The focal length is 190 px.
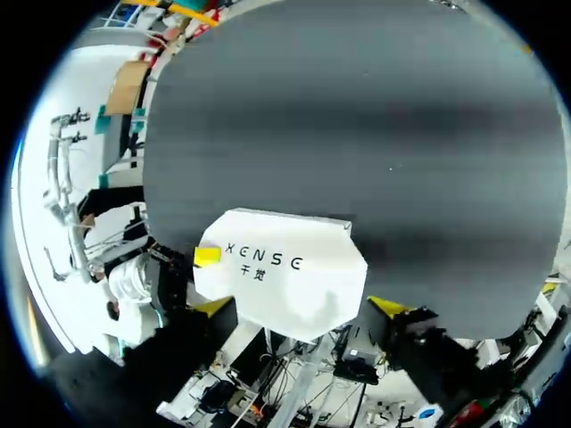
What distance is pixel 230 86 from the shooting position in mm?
275

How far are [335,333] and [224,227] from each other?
3.761 feet

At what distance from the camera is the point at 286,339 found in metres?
1.048

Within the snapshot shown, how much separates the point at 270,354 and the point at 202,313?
1.349 meters

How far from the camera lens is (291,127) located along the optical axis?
0.255 metres

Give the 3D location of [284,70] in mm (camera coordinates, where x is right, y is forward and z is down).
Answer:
(-24, 230, -263)

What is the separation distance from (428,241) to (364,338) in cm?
98.0

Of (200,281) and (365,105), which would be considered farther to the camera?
(200,281)

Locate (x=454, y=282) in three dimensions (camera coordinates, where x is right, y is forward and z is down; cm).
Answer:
(24.8, 21.1, 8.6)

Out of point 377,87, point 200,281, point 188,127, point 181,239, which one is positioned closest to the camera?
point 377,87

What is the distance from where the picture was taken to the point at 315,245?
0.233 meters

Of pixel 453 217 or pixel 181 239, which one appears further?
pixel 181 239

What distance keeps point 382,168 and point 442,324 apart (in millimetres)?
300

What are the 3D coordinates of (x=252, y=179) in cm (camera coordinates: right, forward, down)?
(-7.8, 30.7, -8.3)

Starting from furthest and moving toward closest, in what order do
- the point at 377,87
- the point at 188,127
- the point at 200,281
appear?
the point at 188,127
the point at 200,281
the point at 377,87

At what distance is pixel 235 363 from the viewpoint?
1152 mm

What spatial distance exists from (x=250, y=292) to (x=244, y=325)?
6.182 ft

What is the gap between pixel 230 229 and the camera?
11.46 inches

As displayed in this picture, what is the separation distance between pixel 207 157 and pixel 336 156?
26.6 centimetres

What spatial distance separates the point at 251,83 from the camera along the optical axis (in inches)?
10.15

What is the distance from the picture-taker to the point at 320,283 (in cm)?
20.7

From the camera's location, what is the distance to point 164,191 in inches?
17.44
